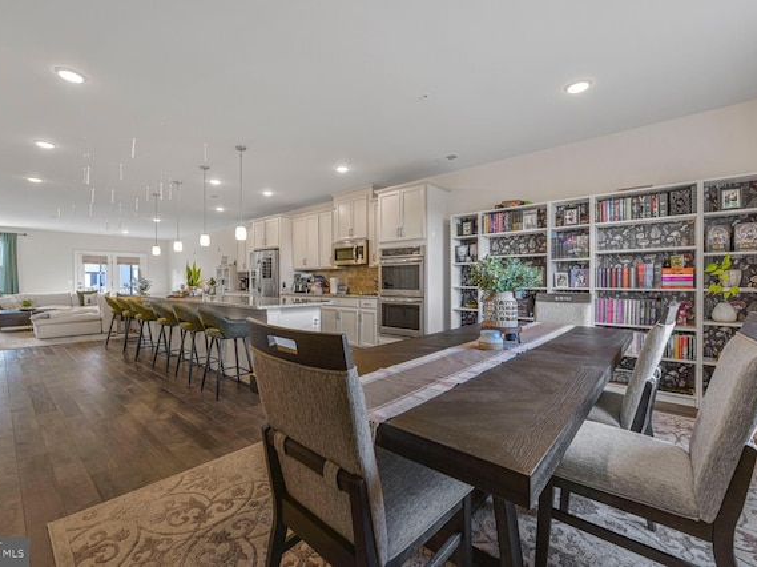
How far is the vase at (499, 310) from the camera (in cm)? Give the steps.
Edges: (502, 291), (502, 329)
Real span ≈ 20.3 cm
Apparent span = 329 - 291 = 38 px
Focal length ≈ 340 px
Depth = focal length * real span / apparent span = 340 * 20.3 / 38 = 181.6 cm
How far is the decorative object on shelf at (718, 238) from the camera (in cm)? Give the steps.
Edges: (718, 224), (718, 251)
Real span ≈ 23.4 cm
Apparent span = 251 - 224 = 27 px
Depth = focal length * real span / apparent span = 340 * 23.4 / 27 = 294.7 cm
